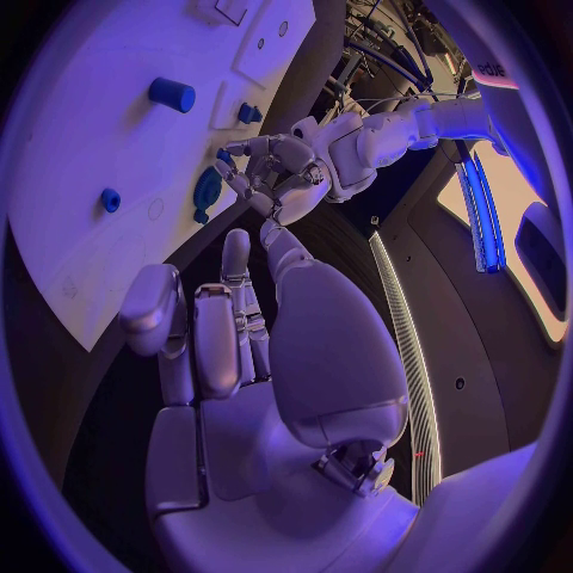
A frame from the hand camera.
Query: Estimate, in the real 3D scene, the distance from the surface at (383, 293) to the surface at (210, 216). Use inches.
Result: 95.8 inches
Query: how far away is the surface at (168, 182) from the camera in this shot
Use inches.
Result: 5.8 inches
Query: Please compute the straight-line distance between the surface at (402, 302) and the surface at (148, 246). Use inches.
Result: 96.5 inches
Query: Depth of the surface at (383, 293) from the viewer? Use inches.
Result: 82.4 inches
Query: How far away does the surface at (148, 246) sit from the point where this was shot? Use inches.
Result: 6.5 inches
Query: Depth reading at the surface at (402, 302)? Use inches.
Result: 71.2 inches
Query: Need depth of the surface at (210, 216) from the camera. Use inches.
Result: 12.5 inches
